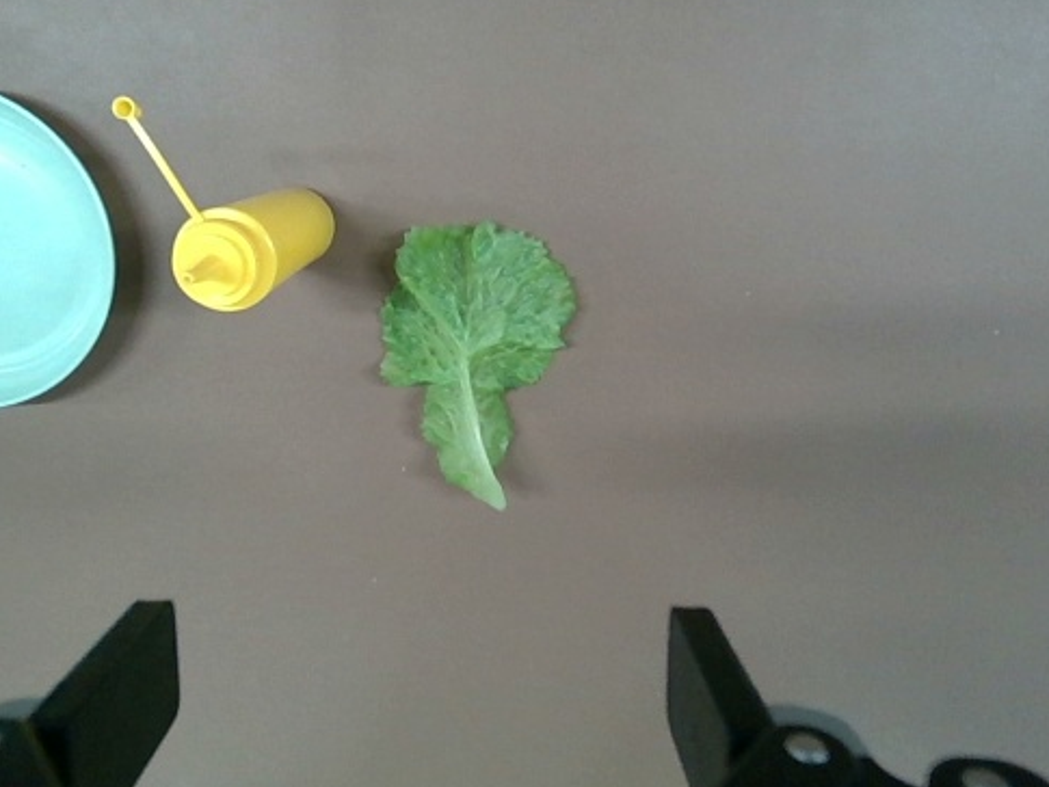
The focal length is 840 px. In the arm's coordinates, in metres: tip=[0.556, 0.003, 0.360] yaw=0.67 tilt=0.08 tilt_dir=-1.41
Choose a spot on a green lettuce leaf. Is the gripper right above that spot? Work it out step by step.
Green lettuce leaf: pixel (483, 305)
Going straight down, the gripper lands at: (484, 314)
Gap right in the image ≈ -0.001 m
Gap up in the image ≈ 0.005 m
Image right, in the arm's axes = (cos(yaw), sin(yaw)) = (cos(0.67), sin(0.67)) = (0.784, 0.621)
Image up, in the arm's axes = (-sin(yaw), cos(yaw)) = (-0.621, 0.784)
Move = gap right × image right + gap up × image up = -0.001 × (0.784, 0.621) + 0.005 × (-0.621, 0.784) = (-0.004, 0.003) m
New position = tip + move = (0.556, 0.003) + (-0.004, 0.003) = (0.552, 0.006) m
Distance to move = √((-0.004)² + 0.003²) = 0.005 m
Lined up (within 0.02 m)? 0.005 < 0.02, so yes
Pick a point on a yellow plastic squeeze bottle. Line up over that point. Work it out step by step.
Yellow plastic squeeze bottle: pixel (236, 251)
Going straight down, the gripper lands at: (484, 314)
Gap right in the image ≈ -0.103 m
Gap up in the image ≈ 0.052 m
Image right, in the arm's axes = (cos(yaw), sin(yaw)) = (cos(0.67), sin(0.67)) = (0.784, 0.621)
Image up, in the arm's axes = (-sin(yaw), cos(yaw)) = (-0.621, 0.784)
Move = gap right × image right + gap up × image up = -0.103 × (0.784, 0.621) + 0.052 × (-0.621, 0.784) = (-0.113, -0.023) m
New position = tip + move = (0.556, 0.003) + (-0.113, -0.023) = (0.443, -0.020) m
Distance to move = √((-0.113)² + (-0.023)²) = 0.115 m
Lined up before moving (within 0.02 m)? 0.115 ≥ 0.02, so no
